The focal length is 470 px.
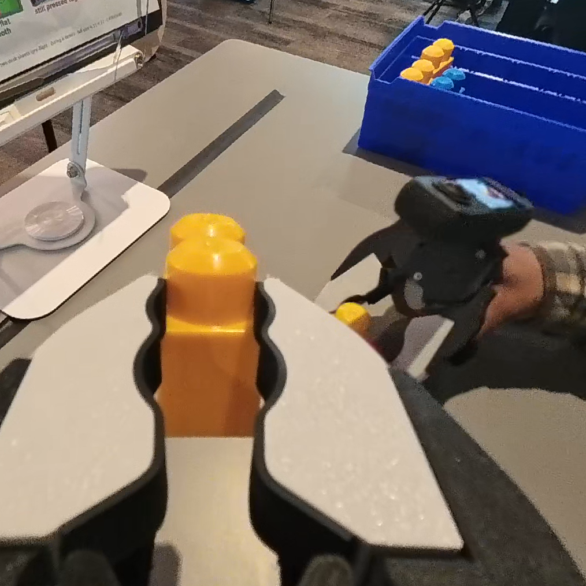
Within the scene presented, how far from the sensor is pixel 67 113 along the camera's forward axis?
192.5 centimetres

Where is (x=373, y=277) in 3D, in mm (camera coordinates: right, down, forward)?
(57, -11, 381)

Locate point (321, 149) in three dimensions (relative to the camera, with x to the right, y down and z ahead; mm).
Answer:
(27, -187, 647)

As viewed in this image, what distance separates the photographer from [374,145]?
2.138 feet

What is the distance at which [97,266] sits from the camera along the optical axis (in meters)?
0.441

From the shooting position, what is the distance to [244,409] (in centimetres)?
13.7

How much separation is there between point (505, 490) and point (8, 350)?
40.2 centimetres

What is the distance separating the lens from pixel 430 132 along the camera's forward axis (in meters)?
0.608

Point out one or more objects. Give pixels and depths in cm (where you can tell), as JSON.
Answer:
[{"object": "yellow block", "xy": [351, 318]}, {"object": "white stand", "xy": [47, 239], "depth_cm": 44.5}, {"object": "blue bin", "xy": [498, 133], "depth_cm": 57.7}, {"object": "orange two-stud block", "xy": [208, 340], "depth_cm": 12.6}]

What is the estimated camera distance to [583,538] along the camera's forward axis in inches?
13.99

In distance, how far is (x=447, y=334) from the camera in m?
0.351

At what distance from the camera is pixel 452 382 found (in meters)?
0.425
